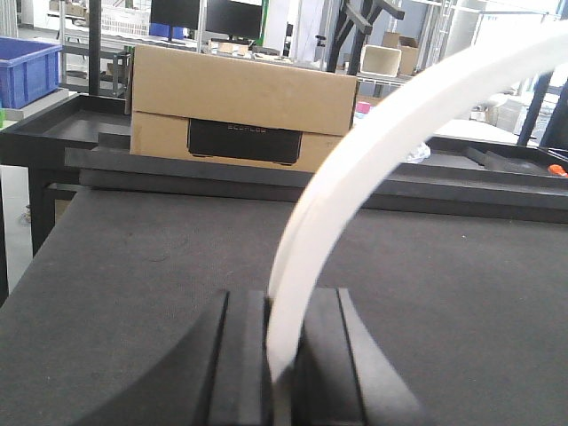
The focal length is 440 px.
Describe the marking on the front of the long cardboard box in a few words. a black rectangular patch
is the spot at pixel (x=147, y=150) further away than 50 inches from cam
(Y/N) N
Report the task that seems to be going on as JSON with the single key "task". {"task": "holding or moving a curved white tube with a gripper above a dark work surface"}
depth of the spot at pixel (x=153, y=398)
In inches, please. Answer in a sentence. It's roughly 2.7 inches from the lens.
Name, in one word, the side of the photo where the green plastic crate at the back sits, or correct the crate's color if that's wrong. Blue
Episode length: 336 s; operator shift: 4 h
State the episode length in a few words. 336 s
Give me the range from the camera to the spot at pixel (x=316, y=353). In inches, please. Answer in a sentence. The depth is 3.3 inches.
